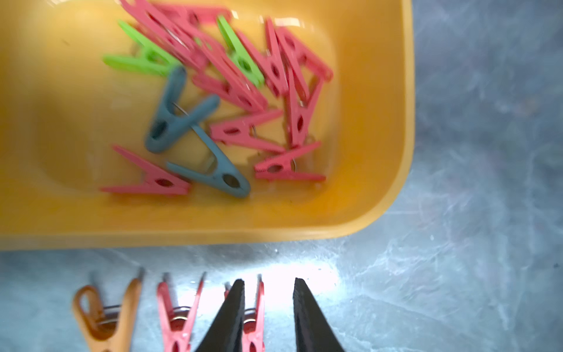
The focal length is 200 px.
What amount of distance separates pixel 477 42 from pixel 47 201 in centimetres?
38.0

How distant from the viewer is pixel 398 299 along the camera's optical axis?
6.68 inches

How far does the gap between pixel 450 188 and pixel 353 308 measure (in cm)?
13.8

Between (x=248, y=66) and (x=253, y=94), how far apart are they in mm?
20

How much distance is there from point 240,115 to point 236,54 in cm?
4.0

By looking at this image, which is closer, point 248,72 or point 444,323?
point 248,72

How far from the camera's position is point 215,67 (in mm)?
147

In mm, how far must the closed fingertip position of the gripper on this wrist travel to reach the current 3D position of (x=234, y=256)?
62

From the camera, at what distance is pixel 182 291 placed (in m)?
0.143

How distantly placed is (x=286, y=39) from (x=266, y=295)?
0.184m

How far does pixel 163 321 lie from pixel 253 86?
16.3 cm

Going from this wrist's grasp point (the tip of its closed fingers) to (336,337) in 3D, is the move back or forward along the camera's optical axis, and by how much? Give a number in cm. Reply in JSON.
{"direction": "back", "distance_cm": 3.3}

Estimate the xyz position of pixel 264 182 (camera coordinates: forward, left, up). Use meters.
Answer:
(0.150, 0.007, -0.004)

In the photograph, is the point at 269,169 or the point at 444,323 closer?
the point at 269,169

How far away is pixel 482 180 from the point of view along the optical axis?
0.192 metres

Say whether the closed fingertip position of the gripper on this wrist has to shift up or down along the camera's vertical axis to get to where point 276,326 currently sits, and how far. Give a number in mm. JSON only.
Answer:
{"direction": "down", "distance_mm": 57}

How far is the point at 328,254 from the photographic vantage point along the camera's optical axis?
6.35 inches

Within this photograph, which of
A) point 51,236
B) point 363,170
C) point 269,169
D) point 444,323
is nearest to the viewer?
point 51,236

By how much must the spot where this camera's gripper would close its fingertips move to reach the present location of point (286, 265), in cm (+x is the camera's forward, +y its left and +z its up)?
(6.0, -1.1, -1.5)

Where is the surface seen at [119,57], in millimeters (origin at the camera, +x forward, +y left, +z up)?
(134, 104, 77)

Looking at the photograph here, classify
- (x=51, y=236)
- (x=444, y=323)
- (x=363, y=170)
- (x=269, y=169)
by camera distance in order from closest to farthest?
(x=51, y=236), (x=363, y=170), (x=269, y=169), (x=444, y=323)

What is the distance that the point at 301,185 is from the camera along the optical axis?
0.154m

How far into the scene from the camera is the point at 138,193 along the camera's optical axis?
0.431ft

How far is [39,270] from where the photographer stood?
13.0 centimetres

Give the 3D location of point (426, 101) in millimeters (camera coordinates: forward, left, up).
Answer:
(184, -144, 66)

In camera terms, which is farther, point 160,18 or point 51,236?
point 160,18

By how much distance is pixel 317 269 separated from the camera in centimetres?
15.9
